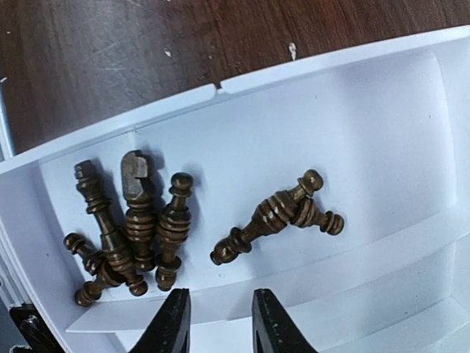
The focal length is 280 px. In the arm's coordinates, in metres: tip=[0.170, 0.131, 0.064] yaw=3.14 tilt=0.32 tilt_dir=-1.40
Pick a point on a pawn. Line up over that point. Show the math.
Pawn: at (173, 228)
Spot straight below the gripper: (225, 254)
Error right in the image ≈ -0.024 m
Error up in the image ≈ 0.016 m
Image right, in the arm's axes = (cos(yaw), sin(yaw)) = (cos(3.14), sin(3.14)) = (-1.000, 0.002)
Image up, in the arm's axes = (-sin(yaw), cos(yaw)) = (-0.002, -1.000)
Move = error right × image right + error up × image up = -0.024 × (-1.000, 0.002) + 0.016 × (-0.002, -1.000) = (0.024, -0.016) m
New position = tip + move = (0.170, 0.131) + (0.024, -0.016) = (0.194, 0.115) m
Length of the move = √(0.024² + (-0.016)²) = 0.029 m
Already lined up (within 0.02 m)? 0.029 ≥ 0.02, so no
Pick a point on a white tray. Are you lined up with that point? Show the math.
White tray: at (377, 115)
Spot straight below the gripper: (225, 254)
Error right in the image ≈ 0.081 m
Error up in the image ≈ 0.069 m
Image right, in the arm's axes = (cos(yaw), sin(yaw)) = (cos(3.14), sin(3.14)) = (-1.000, 0.002)
Image up, in the arm's axes = (-sin(yaw), cos(yaw)) = (-0.002, -1.000)
Move = error right × image right + error up × image up = 0.081 × (-1.000, 0.002) + 0.069 × (-0.002, -1.000) = (-0.081, -0.069) m
New position = tip + move = (0.170, 0.131) + (-0.081, -0.069) = (0.089, 0.062) m
Length of the move = √((-0.081)² + (-0.069)²) = 0.106 m
Lined up (within 0.02 m)? 0.106 ≥ 0.02, so no
